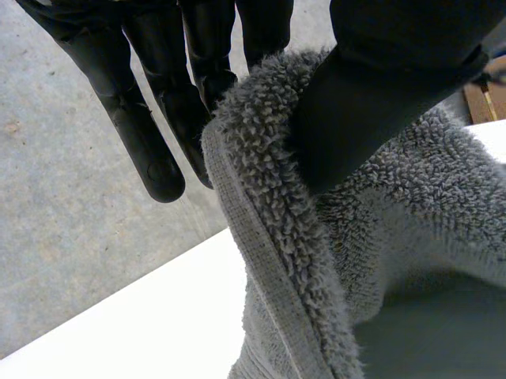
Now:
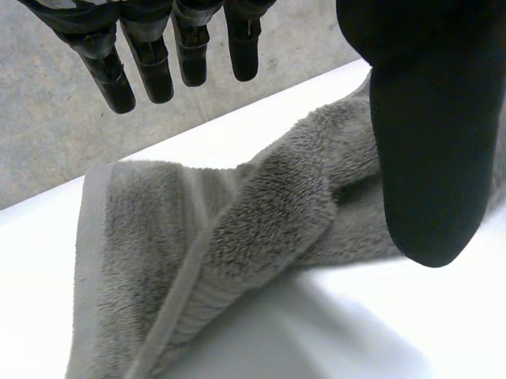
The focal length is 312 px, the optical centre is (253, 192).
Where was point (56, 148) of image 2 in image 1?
[62, 286]
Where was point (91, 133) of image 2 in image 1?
[96, 267]
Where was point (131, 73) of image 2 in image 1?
[133, 207]
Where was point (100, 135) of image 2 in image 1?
[105, 268]
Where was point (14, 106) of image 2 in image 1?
[26, 253]
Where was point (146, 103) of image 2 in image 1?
[148, 231]
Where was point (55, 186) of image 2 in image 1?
[60, 325]
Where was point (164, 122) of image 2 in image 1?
[165, 247]
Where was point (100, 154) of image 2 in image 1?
[104, 286]
